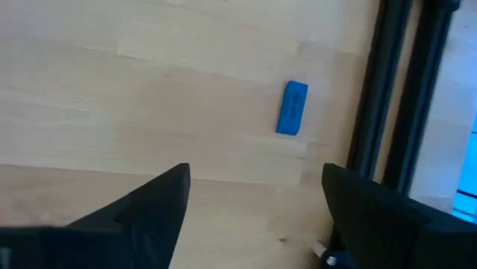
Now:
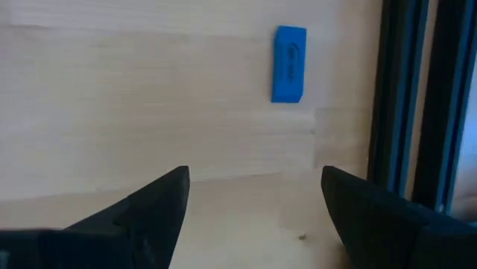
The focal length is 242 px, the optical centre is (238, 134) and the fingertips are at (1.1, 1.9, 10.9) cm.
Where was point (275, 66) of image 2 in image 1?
[283, 107]
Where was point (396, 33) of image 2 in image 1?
[371, 99]
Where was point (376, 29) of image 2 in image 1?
[359, 93]
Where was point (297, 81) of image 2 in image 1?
[297, 120]
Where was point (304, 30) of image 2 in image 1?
[306, 86]
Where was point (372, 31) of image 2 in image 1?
[355, 94]
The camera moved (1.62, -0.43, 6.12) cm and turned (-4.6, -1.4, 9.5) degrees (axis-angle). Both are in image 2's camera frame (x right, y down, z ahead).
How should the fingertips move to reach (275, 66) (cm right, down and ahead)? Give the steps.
Same point in image 1: (283, 107)
Lens distortion: small, but the point shifts too little to triangulate reliably
Depth ≈ 16.5 cm
Right of the camera = (x - centre x) * depth / focal length = (275 - 238) * 16.5 / 242 = 2.5 cm
Down from the camera = (y - centre y) * depth / focal length = (66 - 134) * 16.5 / 242 = -4.6 cm
Offset = (right, down, depth) - fingertips = (2.5, -4.6, 16.5) - (1.1, 1.9, 10.9) = (1.4, -6.5, 5.6) cm
Would the fingertips close on that exact spot? no
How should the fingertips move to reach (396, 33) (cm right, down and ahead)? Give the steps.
Same point in image 1: (371, 99)
Lens distortion: small
With the camera's turn undone = (371, 99) rotated by (4.6, 1.4, -9.5) degrees = (372, 55)
Shift in x = 372 - 396 = -24 px
Pixels from centre = 372 - 238 = 134 px
Depth = (focal length * move right - pixels from centre * move ahead) / shift = (242 * 1.62 - 134 * 6.12) / (-24) = (392.04 - 820.08) / (-24) = -428.04 / (-24) = 17.8 cm
Right of the camera ≈ 11.8 cm
Down from the camera ≈ -7.5 cm
Offset = (right, down, depth) - fingertips = (11.8, -7.5, 17.8) - (1.1, 1.9, 10.9) = (10.7, -9.4, 6.9) cm
Would the fingertips close on that exact spot? no
